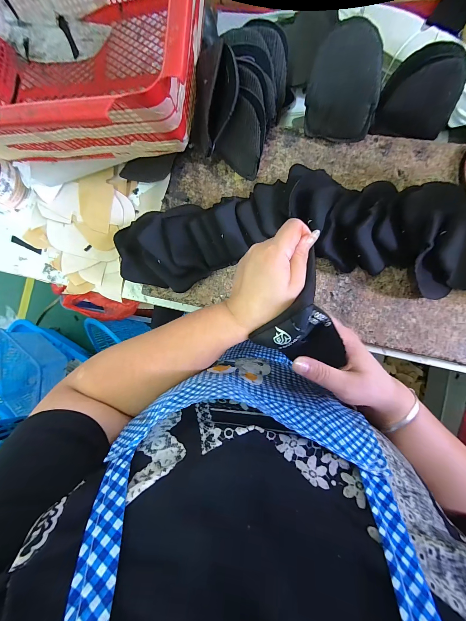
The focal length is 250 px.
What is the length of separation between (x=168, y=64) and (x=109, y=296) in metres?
0.327

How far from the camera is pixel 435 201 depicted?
287mm

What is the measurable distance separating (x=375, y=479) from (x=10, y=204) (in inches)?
25.22

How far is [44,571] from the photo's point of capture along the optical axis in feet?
0.396

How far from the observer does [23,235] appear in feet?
1.469

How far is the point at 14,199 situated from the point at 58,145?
0.684 ft

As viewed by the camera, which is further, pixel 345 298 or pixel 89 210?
pixel 89 210

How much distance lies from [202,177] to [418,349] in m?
0.397

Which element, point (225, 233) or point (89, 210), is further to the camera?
point (89, 210)

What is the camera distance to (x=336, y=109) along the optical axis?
1.077 feet

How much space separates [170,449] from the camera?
18.1cm

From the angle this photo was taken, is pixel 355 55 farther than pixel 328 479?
Yes

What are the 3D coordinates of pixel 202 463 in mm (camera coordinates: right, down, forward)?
(-21, 107, 172)

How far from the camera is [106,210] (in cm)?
41.2

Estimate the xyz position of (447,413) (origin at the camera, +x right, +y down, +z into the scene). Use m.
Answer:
(0.675, 0.324, 0.779)

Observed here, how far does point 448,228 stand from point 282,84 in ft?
0.907

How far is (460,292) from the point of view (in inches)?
12.87

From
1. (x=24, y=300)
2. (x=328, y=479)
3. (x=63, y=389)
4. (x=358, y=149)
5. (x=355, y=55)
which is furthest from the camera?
(x=24, y=300)

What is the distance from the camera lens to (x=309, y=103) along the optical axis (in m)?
0.333

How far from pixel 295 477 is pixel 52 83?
599 mm

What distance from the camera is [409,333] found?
13.03 inches

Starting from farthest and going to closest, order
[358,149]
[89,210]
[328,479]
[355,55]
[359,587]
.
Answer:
[89,210] > [358,149] > [355,55] > [328,479] > [359,587]

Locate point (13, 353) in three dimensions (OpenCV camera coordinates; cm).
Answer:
(-94.5, 18.3, 106.5)
